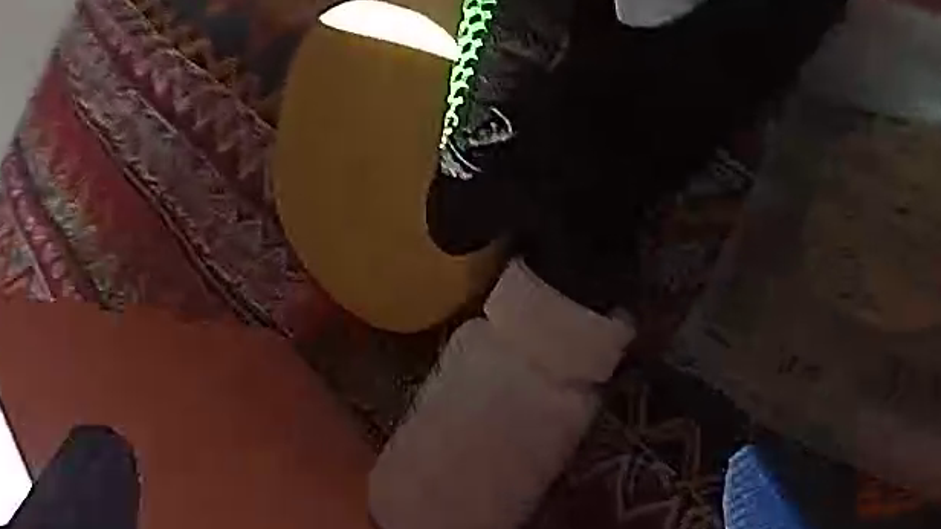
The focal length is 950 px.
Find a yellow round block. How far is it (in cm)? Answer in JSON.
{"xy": [370, 74], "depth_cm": 23.7}
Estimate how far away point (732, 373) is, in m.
0.216
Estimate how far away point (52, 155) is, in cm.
46.6
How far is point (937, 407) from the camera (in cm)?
18.1
